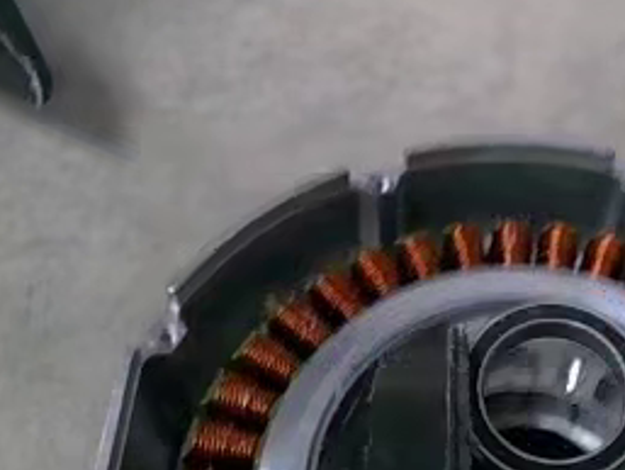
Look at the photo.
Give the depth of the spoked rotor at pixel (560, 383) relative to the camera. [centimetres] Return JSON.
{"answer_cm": 10.9}
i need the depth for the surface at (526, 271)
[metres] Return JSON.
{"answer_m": 0.124}
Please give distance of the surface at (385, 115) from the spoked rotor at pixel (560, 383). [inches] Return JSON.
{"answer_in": 3.2}
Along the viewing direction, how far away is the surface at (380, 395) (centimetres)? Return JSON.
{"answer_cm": 8.2}
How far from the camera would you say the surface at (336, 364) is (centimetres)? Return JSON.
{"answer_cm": 11.7}
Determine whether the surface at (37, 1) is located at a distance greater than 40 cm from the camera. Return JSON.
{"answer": false}
